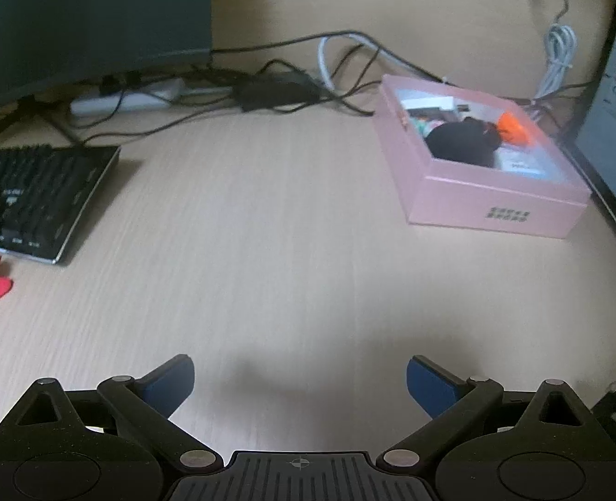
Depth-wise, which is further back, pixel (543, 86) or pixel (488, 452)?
pixel (543, 86)
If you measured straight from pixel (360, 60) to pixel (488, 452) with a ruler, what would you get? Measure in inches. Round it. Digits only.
20
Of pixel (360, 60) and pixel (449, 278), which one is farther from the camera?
pixel (360, 60)
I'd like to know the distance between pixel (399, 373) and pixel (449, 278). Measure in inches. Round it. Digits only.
4
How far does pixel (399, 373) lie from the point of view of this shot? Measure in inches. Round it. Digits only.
8
